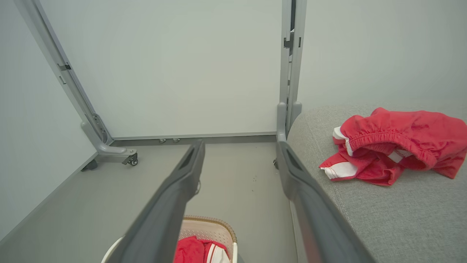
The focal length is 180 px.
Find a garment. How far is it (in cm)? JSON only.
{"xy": [394, 142], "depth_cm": 24.4}
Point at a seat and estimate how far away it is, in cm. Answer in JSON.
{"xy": [401, 215], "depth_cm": 22.9}
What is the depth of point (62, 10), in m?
0.681
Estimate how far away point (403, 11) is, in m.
0.594
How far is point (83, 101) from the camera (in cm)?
87.7
